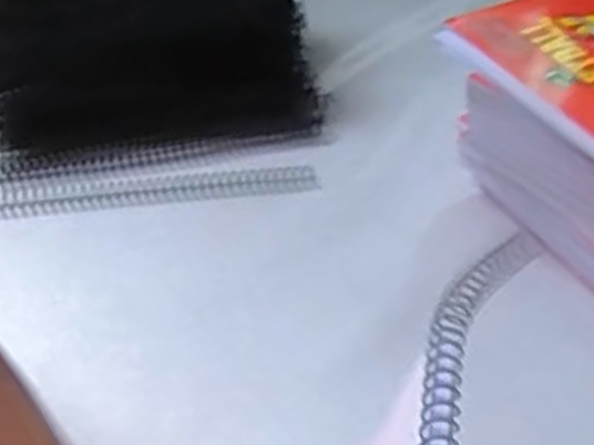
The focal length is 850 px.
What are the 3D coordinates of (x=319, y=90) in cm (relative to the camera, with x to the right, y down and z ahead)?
(1.6, -9.7, 62.3)

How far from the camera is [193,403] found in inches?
17.73

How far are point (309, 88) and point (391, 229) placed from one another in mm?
136

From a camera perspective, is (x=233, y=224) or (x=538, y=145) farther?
(x=233, y=224)

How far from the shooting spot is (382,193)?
22.37 inches

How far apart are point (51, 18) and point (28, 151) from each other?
0.296 feet

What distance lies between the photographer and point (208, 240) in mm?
525

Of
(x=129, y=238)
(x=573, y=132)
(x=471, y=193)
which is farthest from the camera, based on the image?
(x=471, y=193)

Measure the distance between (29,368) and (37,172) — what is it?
0.151 m

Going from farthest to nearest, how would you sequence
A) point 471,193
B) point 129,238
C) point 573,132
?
point 471,193 > point 129,238 > point 573,132

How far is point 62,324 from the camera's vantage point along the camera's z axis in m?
0.471

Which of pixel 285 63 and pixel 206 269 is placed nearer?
pixel 206 269

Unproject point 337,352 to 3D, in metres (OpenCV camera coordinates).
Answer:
(0.021, 0.070, 0.479)

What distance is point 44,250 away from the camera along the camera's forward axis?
503mm

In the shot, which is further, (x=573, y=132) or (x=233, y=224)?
(x=233, y=224)

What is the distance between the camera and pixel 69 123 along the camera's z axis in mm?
547

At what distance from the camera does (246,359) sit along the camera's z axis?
18.55 inches

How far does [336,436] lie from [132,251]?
0.162m

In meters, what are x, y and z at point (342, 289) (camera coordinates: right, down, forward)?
(0.026, 0.038, 0.508)

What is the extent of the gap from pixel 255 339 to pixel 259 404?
1.55 inches

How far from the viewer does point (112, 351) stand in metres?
0.462

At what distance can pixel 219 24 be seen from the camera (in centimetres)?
58.5

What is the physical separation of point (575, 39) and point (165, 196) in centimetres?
26.4
